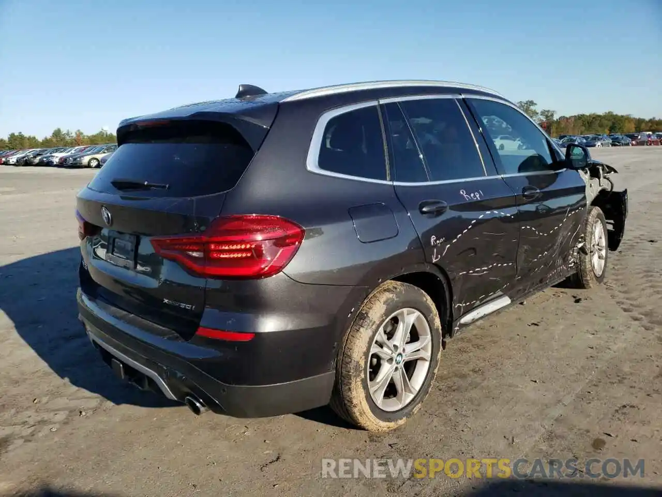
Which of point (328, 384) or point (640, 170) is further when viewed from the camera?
point (640, 170)

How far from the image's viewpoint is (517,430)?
9.47 ft

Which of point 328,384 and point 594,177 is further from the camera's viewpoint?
point 594,177

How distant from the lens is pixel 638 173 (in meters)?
18.9

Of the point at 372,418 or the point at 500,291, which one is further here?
the point at 500,291

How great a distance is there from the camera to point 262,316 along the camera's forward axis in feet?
7.41

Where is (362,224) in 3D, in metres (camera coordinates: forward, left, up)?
(2.57, -0.16, 0.12)

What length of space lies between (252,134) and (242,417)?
53.1 inches

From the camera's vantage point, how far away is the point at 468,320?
11.2 ft

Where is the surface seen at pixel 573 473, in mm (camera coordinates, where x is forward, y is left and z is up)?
(2539, -1215, -1124)

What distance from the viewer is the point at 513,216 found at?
144 inches

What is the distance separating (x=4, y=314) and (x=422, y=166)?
169 inches

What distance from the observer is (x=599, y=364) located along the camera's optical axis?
364cm

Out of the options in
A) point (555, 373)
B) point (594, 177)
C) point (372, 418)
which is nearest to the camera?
point (372, 418)

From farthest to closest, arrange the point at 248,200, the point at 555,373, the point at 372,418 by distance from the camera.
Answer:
the point at 555,373, the point at 372,418, the point at 248,200

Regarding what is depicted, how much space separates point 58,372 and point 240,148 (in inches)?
97.6

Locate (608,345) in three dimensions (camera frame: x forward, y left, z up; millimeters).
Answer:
(3953, -2165, -755)

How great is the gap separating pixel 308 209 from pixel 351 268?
0.36 meters

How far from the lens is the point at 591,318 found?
14.8 ft

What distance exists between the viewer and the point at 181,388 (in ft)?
8.00

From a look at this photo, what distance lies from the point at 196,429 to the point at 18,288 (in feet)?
12.6

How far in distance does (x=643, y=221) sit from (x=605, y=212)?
12.7 ft

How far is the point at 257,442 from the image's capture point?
113 inches
